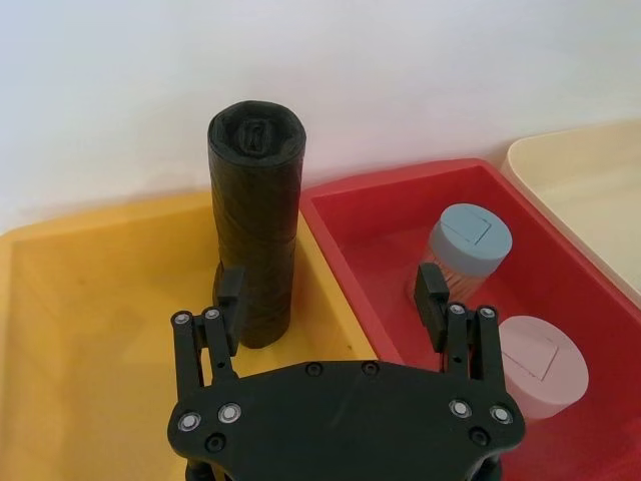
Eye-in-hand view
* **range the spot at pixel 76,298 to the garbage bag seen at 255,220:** 17.3 cm
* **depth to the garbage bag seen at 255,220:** 18.5 cm
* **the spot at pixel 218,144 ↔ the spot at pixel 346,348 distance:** 13.1 cm
